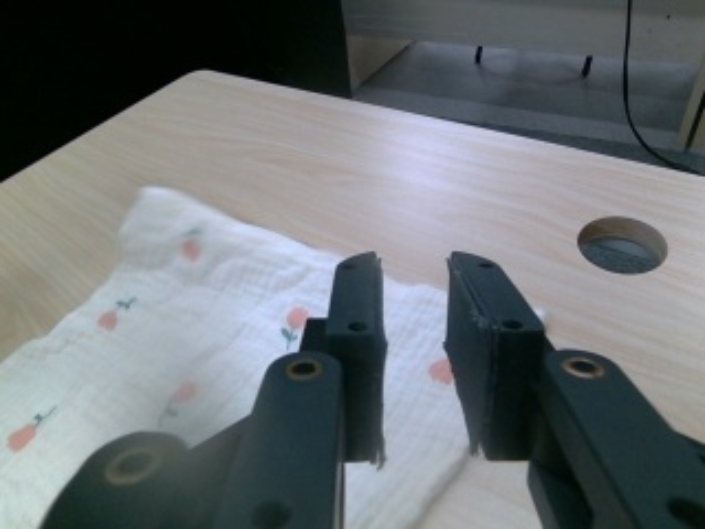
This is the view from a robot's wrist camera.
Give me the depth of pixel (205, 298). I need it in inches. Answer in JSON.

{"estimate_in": 12.7}

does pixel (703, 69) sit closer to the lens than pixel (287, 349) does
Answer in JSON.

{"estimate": false}

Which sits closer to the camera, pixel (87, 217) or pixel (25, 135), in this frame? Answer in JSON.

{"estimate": "pixel (87, 217)"}

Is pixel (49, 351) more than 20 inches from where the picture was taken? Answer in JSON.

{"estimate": false}

